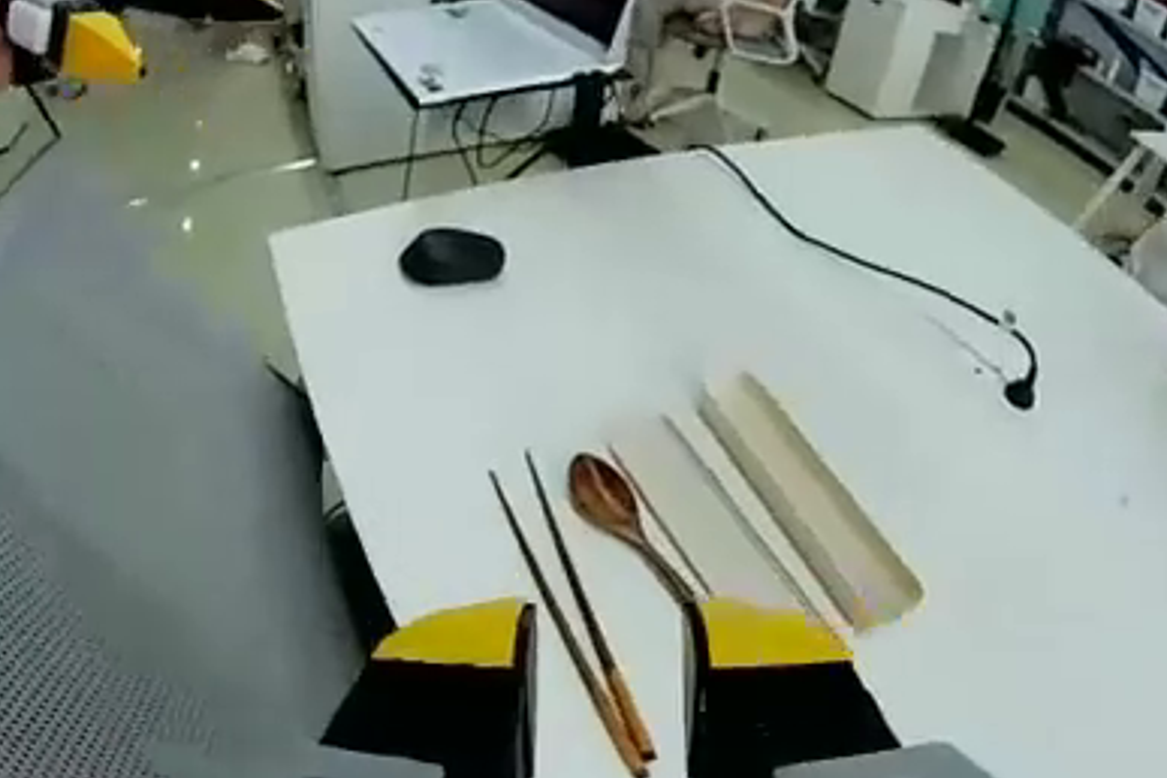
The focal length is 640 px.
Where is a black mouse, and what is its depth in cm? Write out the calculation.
Pixel: (453, 254)
Edges: (402, 256), (505, 256)
Size in the image = 505 - 402 = 103 px
True size: about 9.8 cm
Depth = focal length * true size / size in the image = 640 * 9.8 / 103 = 60.9 cm
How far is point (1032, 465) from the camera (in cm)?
49.9
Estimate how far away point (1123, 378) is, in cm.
62.4
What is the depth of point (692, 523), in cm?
42.5
